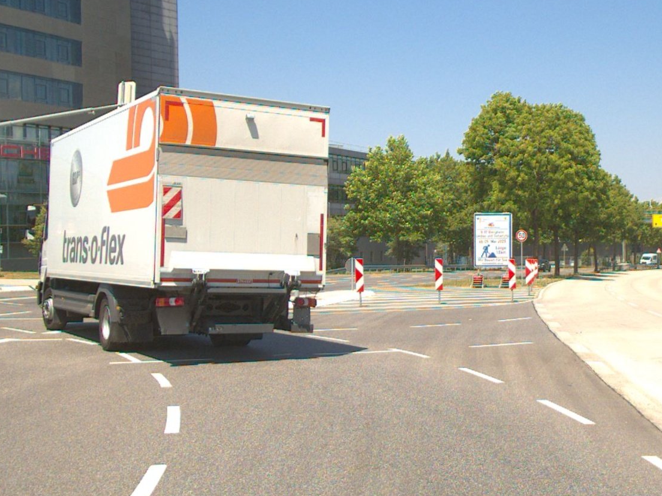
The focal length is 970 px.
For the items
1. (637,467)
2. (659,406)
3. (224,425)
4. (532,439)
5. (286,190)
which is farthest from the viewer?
(286,190)

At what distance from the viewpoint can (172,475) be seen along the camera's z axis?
6.68 metres

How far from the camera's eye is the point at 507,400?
1007cm

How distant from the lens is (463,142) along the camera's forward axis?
74098 mm

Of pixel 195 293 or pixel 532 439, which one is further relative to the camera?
pixel 195 293

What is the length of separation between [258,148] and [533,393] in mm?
5149

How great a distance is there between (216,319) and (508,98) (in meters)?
63.3

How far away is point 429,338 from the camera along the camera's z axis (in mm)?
18277

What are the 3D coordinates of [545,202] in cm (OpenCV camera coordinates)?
(1588, -320, 7049)

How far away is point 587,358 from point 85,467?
9287 millimetres

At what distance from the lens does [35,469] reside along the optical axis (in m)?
7.03

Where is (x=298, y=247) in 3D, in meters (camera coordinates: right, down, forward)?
(-0.45, -0.01, 13.77)

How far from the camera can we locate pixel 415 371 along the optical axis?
12.7 metres

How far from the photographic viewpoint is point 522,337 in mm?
18365

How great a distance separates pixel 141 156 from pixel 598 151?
63.9 metres

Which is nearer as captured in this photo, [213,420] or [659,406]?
[213,420]

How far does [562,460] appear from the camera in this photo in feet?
23.1

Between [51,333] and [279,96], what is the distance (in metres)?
8.26

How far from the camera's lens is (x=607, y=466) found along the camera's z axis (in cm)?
689

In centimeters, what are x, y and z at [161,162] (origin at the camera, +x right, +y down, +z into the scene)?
(-222, -107, 1311)

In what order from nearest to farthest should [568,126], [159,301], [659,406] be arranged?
[659,406]
[159,301]
[568,126]

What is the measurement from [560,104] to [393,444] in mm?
70631

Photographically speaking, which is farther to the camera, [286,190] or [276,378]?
[286,190]
